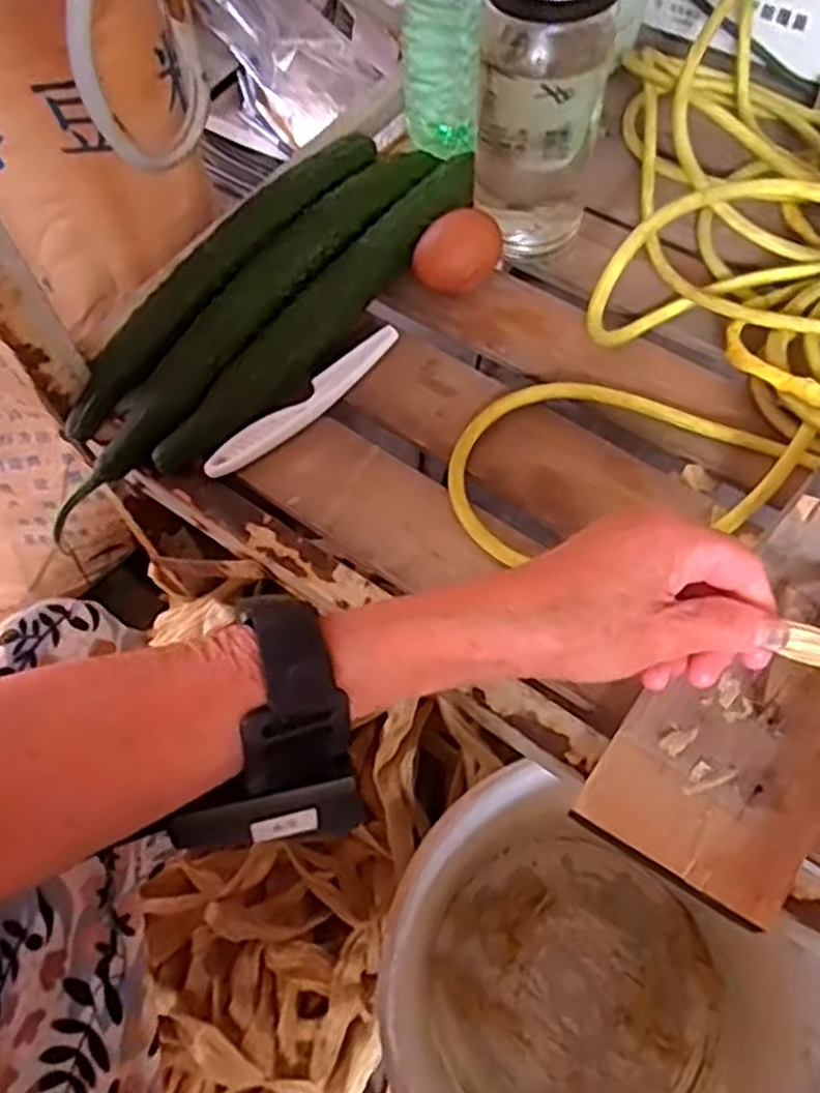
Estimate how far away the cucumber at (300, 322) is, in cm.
46.8
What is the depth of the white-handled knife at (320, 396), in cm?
44.9
